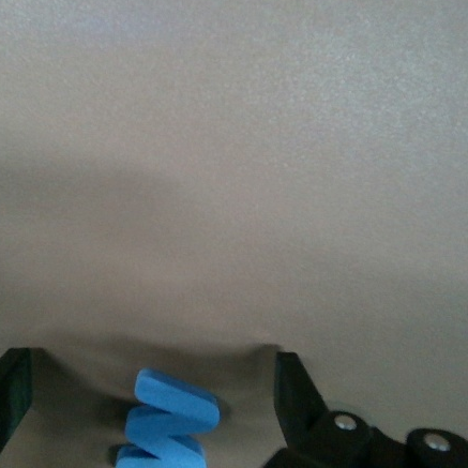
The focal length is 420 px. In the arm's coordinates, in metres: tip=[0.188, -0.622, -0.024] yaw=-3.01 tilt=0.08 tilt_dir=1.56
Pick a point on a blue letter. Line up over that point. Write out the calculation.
Blue letter: at (171, 416)
Spot straight below the gripper: (154, 372)
Offset right in the image ~ 0.008 m
Offset up in the image ~ 0.002 m
Image right, in the arm's axes = (cos(yaw), sin(yaw)) = (cos(-3.01), sin(-3.01)) = (-0.991, -0.131)
Image up, in the arm's axes = (-sin(yaw), cos(yaw)) = (0.131, -0.991)
Move = offset right * image right + offset up * image up = 0.008 * (-0.991, -0.131) + 0.002 * (0.131, -0.991) = (-0.008, -0.003) m
New position = tip + move = (0.188, -0.622) + (-0.008, -0.003) = (0.180, -0.625) m
Distance to move = sqrt((-0.008)**2 + (-0.003)**2) = 0.009 m
Lined up already (within 0.02 m)? 0.009 < 0.02, so yes
